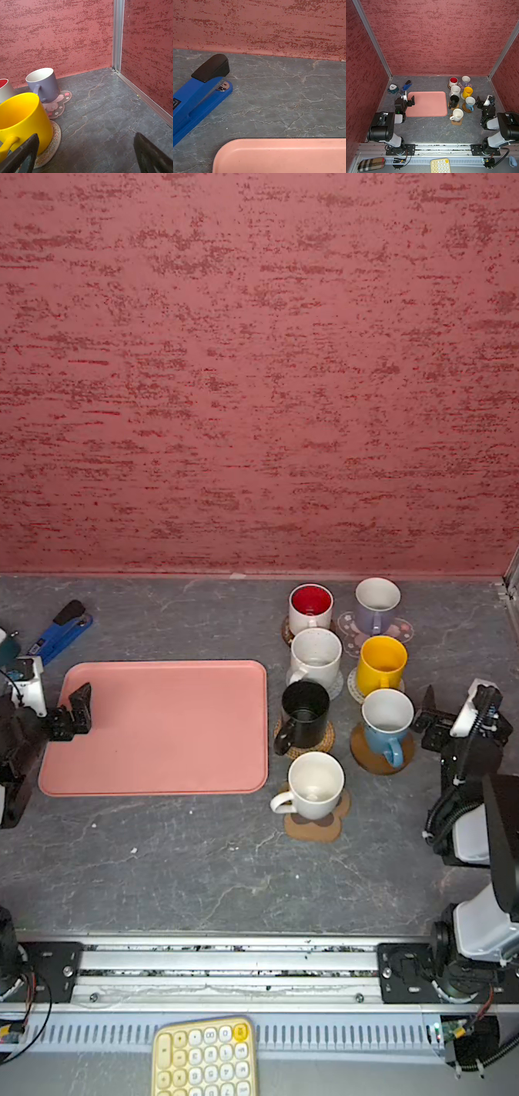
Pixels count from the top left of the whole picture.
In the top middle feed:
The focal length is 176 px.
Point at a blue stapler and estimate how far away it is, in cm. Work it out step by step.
Position in the image: (191, 108)
Edge pixels: (179, 88), (206, 116)
Size in pixels = sqrt((206 - 179)^2 + (116 - 88)^2) = 39 px
Physical size: about 5.2 cm
Distance from the camera = focal length * physical size / size in pixels = 176 * 5.2 / 39 = 23.5 cm
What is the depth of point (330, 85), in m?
0.354
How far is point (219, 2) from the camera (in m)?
0.369
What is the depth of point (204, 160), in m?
0.218
